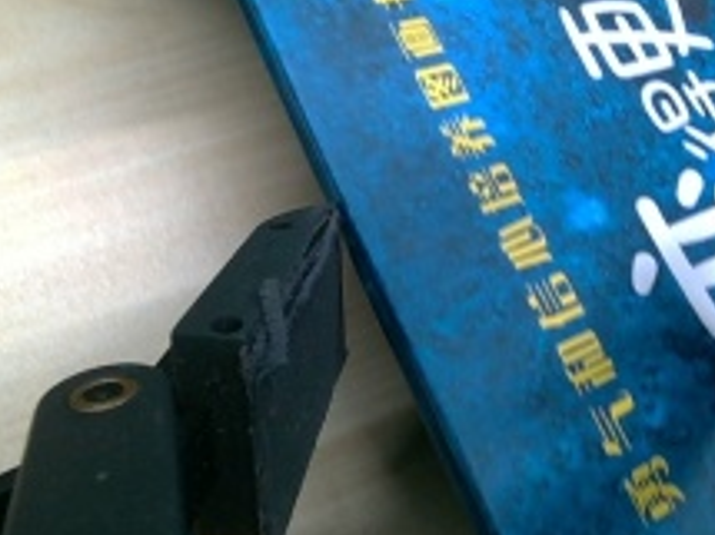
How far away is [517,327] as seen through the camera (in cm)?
8.9

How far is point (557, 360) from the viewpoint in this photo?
88 millimetres

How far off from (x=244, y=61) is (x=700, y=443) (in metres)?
0.122

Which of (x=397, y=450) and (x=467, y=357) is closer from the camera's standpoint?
(x=467, y=357)

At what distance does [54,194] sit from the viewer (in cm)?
14.3

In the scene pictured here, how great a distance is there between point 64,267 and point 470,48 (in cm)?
8.1

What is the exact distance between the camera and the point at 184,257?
0.142 m

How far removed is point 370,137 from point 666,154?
4.7 cm

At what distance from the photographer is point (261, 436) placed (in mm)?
74

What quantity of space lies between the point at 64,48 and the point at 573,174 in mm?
111

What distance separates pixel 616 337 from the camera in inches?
3.56

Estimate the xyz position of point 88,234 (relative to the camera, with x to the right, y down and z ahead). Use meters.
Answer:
(-0.048, -0.006, 0.141)

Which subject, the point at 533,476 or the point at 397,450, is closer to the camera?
the point at 533,476

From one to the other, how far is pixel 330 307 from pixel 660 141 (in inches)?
2.31

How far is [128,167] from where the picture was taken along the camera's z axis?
0.147m

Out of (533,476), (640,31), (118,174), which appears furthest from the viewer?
(118,174)

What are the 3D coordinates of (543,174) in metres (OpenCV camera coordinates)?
(0.026, -0.013, 0.099)

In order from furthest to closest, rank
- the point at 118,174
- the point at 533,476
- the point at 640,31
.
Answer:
the point at 118,174
the point at 640,31
the point at 533,476

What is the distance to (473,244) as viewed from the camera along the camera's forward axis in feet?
0.305

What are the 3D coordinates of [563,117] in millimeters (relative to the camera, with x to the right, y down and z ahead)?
(31, -23, 105)

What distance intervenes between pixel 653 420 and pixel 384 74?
2.32 inches

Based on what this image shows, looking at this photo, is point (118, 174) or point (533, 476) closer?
point (533, 476)

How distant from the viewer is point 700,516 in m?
0.083
